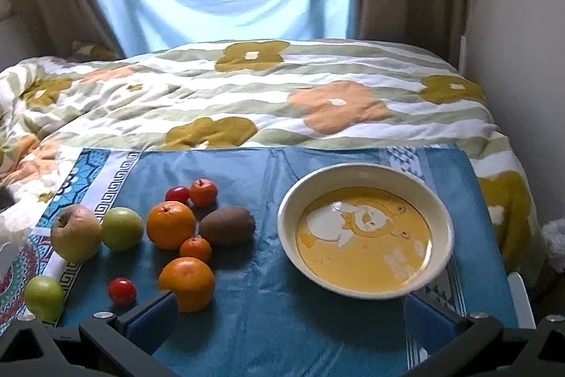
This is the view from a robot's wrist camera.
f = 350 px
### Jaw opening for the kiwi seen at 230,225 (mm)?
Roughly 45 millimetres

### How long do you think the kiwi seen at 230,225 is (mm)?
Roughly 66 millimetres

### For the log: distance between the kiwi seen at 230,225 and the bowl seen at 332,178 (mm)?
Roughly 148 millimetres

